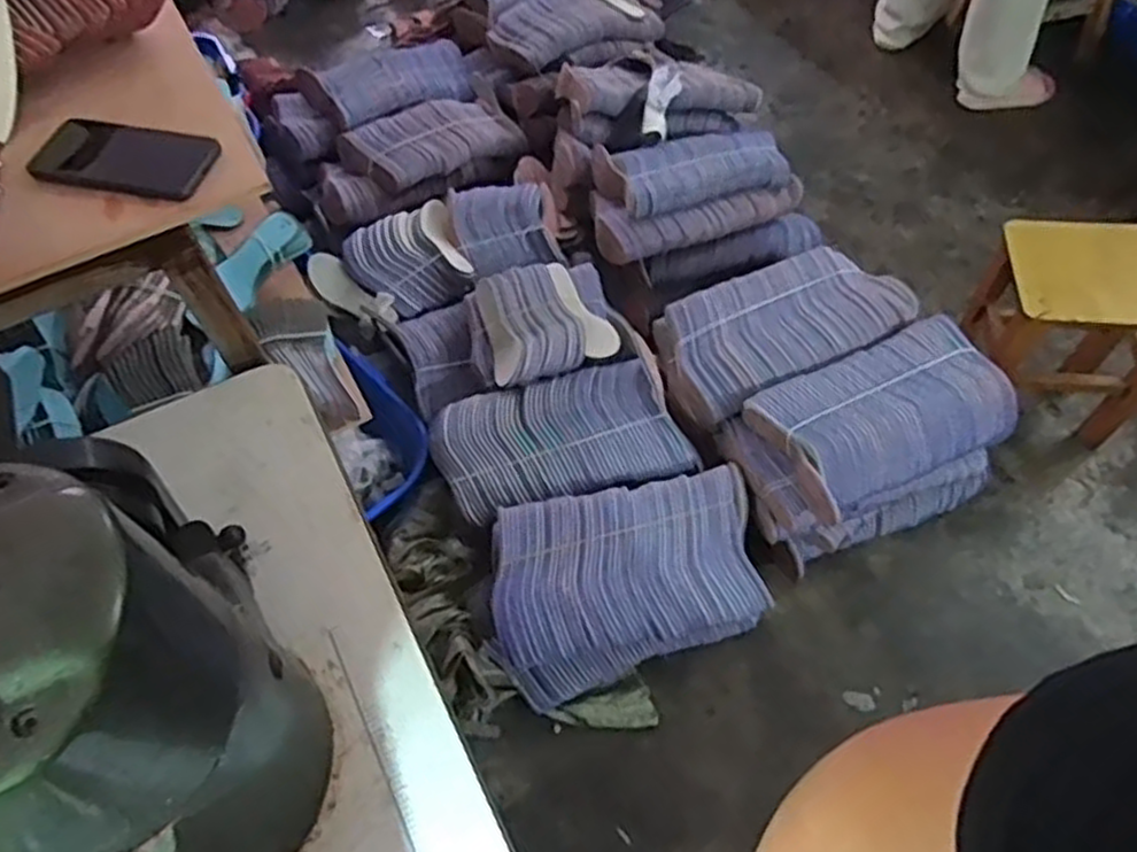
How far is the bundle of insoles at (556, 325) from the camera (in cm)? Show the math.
Edges: (492, 375), (621, 339)
Real span: about 24.1 cm
Apparent span = sqrt((621 - 492)^2 + (375 - 339)^2) = 134 px
Focal length: about 830 px
Depth = focal length * real span / apparent span = 830 * 24.1 / 134 = 149.3 cm
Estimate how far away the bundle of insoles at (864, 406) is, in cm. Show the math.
Edges: (796, 482), (1007, 378)
Real span: about 37.7 cm
Apparent span = sqrt((1007 - 796)^2 + (482 - 378)^2) = 235 px
Depth = focal length * real span / apparent span = 830 * 37.7 / 235 = 133.2 cm
